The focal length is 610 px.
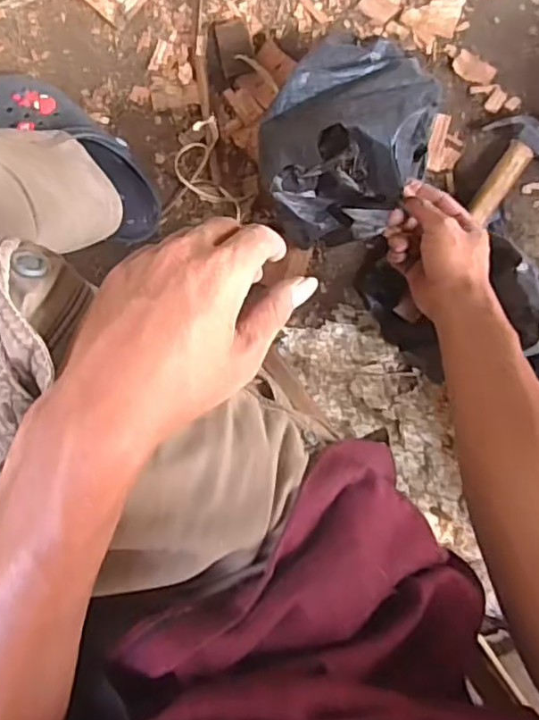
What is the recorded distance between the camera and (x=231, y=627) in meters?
0.305

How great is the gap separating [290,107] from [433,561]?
41.1 centimetres

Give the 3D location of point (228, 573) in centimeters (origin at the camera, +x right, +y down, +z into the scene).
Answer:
(-2.4, 10.6, 33.8)

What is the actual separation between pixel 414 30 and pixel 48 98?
1.334ft

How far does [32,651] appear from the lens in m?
0.272

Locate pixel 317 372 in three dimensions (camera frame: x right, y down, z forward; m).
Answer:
(0.051, 0.009, 0.721)

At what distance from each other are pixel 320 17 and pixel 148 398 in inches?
22.21

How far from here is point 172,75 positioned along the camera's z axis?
650 mm

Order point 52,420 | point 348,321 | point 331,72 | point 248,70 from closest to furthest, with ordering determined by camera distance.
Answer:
point 52,420, point 331,72, point 248,70, point 348,321

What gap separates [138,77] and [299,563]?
1.815ft

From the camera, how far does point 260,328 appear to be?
305 mm

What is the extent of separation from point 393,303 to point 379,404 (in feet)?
0.379

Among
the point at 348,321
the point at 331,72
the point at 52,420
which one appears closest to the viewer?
the point at 52,420

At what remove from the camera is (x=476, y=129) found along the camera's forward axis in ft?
2.211

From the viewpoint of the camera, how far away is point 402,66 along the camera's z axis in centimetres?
56.0

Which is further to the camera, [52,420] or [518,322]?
[518,322]

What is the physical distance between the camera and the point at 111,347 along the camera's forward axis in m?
0.263

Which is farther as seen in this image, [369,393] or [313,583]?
[369,393]

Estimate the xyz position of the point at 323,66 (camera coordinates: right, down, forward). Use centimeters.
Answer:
(5.4, -28.8, 57.6)

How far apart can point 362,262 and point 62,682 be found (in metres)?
0.518

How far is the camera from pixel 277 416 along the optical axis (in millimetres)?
369

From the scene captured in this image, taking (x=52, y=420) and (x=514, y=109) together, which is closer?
(x=52, y=420)

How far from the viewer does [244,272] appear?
0.286 meters
